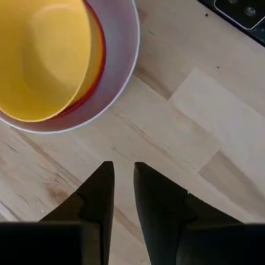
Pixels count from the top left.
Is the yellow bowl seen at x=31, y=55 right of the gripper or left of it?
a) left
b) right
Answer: a) left
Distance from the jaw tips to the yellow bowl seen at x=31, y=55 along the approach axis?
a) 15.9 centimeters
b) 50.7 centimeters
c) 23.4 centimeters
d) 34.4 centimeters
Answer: a) 15.9 centimeters
